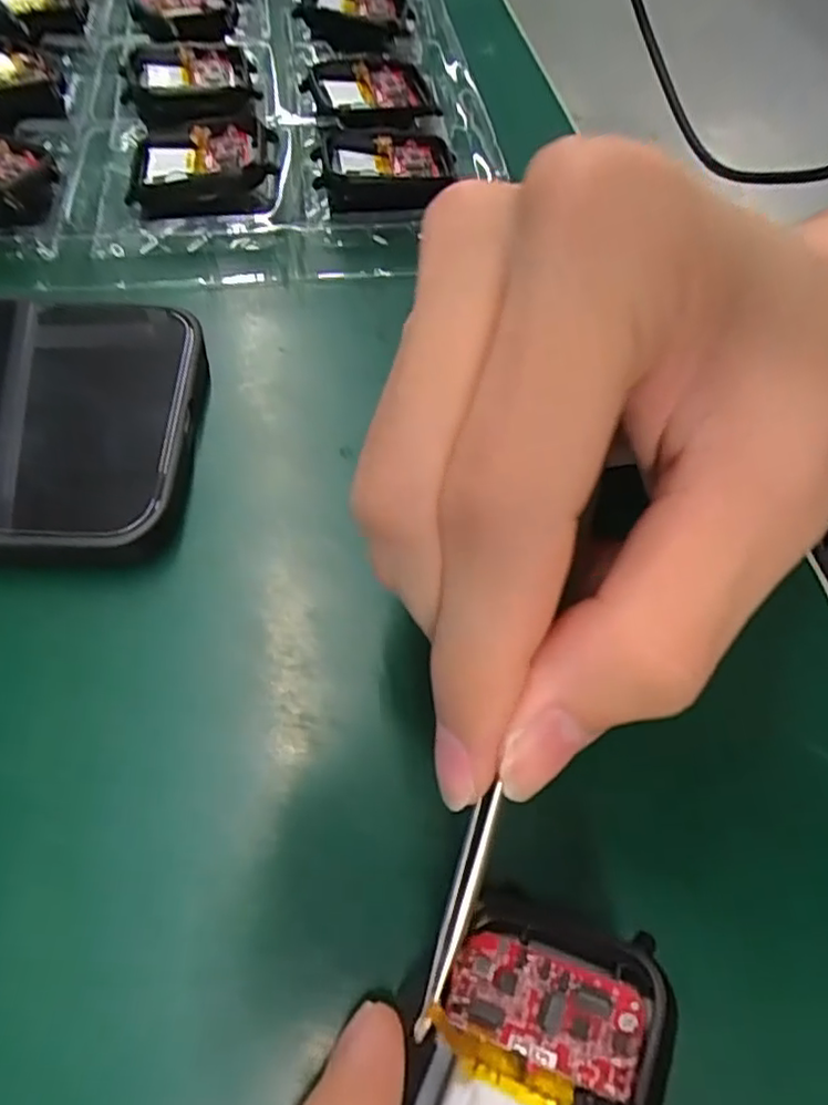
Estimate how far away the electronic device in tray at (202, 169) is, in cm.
22.7
